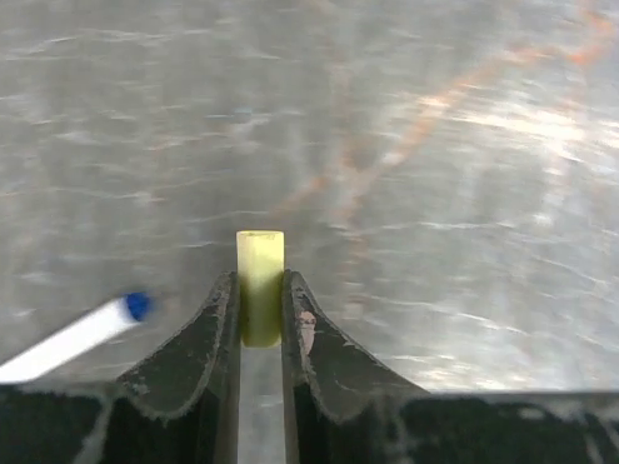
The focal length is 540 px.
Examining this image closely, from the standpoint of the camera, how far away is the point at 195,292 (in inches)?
6.53

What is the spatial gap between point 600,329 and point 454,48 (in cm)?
8.9

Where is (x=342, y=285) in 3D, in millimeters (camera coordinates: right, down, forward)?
(9, 16, 162)

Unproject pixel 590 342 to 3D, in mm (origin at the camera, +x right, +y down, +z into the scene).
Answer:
(78, 31, 158)

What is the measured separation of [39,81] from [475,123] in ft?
0.443

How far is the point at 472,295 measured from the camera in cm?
15.9

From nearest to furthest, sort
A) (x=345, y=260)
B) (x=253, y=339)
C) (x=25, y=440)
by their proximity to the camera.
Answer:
1. (x=25, y=440)
2. (x=253, y=339)
3. (x=345, y=260)

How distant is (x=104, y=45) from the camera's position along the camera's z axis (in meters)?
0.163

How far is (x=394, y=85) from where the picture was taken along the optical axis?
6.19 inches

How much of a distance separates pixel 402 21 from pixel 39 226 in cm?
12.9

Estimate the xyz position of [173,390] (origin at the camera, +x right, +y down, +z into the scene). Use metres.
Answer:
(-0.019, 0.022, 0.073)

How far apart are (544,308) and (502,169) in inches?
1.62

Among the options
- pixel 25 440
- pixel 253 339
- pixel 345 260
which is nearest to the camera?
pixel 25 440

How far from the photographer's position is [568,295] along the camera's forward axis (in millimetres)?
157

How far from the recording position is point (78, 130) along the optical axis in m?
0.166

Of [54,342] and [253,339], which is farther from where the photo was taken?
[54,342]

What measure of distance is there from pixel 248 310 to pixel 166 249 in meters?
0.041

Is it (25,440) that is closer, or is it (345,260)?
(25,440)

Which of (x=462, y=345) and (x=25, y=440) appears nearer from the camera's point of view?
(x=25, y=440)

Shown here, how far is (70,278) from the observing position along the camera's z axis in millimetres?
169

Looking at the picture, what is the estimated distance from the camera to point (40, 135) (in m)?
0.167

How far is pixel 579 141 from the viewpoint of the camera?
154mm

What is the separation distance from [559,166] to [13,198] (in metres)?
0.167
